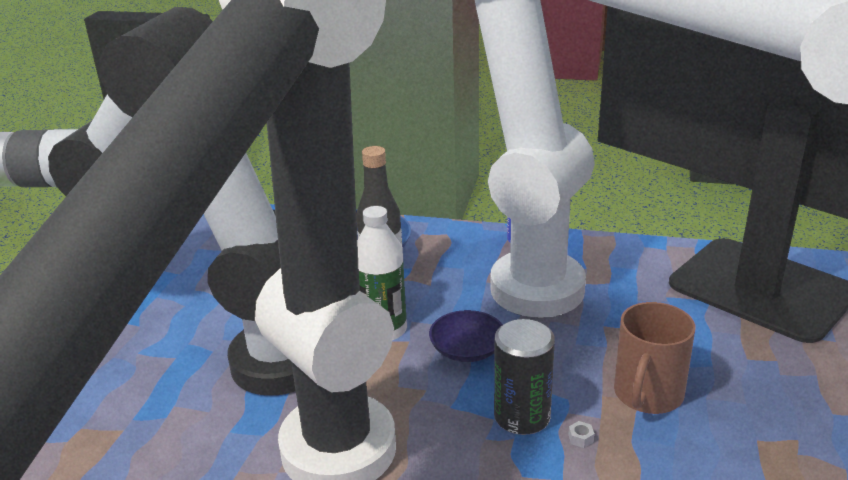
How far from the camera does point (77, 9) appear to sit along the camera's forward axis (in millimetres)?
5181

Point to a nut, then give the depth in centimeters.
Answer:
[578,430], 97.1 centimeters

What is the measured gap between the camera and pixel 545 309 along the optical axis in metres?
1.155

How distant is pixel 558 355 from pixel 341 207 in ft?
1.454

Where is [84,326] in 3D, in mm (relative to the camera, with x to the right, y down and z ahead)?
(-192, 49, 479)

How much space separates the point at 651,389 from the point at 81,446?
0.664 metres

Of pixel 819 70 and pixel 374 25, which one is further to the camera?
pixel 819 70

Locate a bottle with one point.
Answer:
(382,267)

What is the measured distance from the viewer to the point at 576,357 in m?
1.091

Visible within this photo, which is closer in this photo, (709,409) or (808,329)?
(709,409)

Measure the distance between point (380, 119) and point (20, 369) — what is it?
7.110 ft

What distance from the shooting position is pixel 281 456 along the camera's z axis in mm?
934

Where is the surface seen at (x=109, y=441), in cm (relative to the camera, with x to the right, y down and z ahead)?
(-36.8, 23.5, 99.1)

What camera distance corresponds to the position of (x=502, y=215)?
2.817 metres

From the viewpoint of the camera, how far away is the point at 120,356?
1127 mm

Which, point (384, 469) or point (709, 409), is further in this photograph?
point (709, 409)

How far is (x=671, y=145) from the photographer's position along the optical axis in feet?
3.971

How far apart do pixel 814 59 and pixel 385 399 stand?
0.602m

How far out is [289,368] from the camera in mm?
1039
